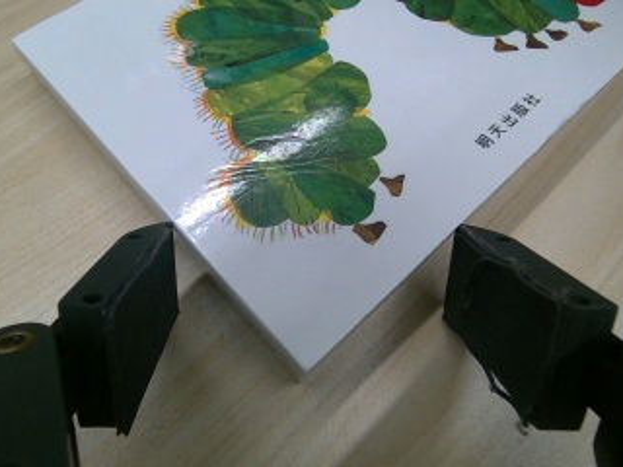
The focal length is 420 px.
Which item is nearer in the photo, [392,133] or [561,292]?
[561,292]

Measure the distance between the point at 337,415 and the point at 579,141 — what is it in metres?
0.110

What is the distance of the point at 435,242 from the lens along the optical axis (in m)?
0.097

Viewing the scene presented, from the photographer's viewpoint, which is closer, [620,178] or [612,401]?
[612,401]

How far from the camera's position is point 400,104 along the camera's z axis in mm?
114

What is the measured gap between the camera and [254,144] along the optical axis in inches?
4.01

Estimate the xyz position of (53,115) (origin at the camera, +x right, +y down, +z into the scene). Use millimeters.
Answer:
(-82, -38, 128)

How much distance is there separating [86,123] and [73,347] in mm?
63

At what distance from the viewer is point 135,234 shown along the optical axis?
0.084 meters

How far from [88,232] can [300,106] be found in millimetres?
67

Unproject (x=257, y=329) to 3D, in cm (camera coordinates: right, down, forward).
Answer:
(-1.2, 2.2, 9.6)

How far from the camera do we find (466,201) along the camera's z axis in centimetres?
10.2

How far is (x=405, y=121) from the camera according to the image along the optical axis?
11.1 centimetres

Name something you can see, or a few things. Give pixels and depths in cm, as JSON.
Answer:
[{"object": "book", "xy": [372, 146], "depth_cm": 10.5}]

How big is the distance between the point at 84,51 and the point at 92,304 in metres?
0.087

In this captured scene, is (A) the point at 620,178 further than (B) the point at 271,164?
Yes

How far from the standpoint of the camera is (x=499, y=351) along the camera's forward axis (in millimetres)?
81

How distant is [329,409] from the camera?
3.78 inches
